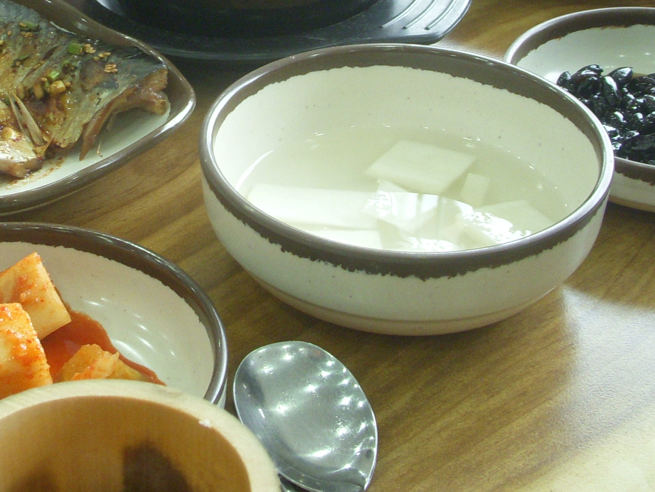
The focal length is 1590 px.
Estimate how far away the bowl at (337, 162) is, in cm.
59.9
